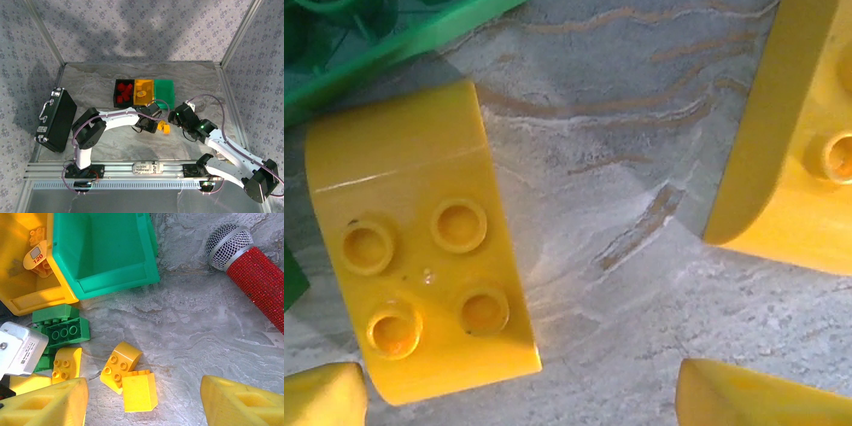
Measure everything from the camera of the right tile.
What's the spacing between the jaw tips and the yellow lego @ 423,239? I estimate 3.6 cm.
